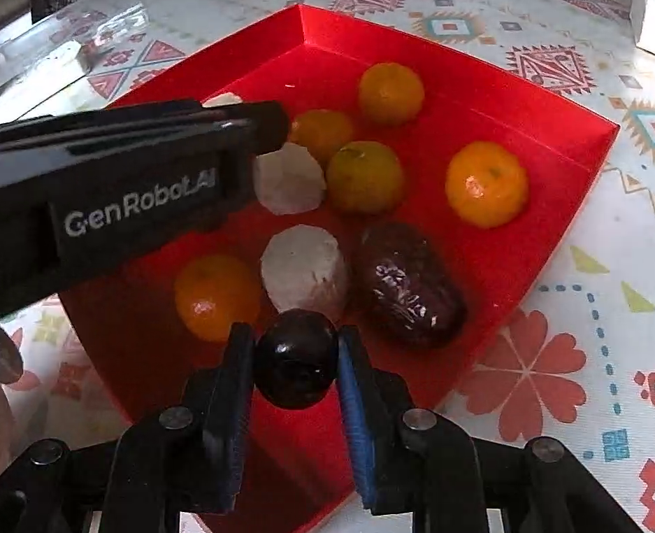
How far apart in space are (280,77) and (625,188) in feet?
0.752

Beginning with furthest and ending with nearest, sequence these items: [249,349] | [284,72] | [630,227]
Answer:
[284,72] → [630,227] → [249,349]

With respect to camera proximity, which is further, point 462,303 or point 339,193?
point 339,193

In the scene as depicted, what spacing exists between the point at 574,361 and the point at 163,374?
16.1 cm

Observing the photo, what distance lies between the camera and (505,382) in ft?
0.481

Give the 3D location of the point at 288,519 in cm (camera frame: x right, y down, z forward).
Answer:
(-1.1, 8.5, 12.5)

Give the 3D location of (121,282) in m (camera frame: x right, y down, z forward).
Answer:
(-0.095, 0.009, 0.184)

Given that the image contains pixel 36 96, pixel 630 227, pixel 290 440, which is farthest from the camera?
pixel 36 96

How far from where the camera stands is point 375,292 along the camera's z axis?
0.147m

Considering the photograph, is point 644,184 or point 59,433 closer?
point 59,433

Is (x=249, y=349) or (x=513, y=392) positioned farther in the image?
(x=513, y=392)

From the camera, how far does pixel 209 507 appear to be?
0.220 ft

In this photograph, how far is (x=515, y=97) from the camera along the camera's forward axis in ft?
0.664

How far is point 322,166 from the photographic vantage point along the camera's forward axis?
19.2cm

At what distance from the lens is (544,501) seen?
0.061 metres

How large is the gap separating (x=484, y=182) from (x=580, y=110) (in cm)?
7.8

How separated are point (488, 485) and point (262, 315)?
111 mm

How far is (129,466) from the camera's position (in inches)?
2.49

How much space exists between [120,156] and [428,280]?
109mm

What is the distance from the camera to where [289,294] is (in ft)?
0.473

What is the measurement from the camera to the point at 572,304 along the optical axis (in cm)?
16.0

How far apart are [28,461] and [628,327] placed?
204 mm

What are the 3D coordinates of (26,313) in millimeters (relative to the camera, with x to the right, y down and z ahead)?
(-154, 28, 182)
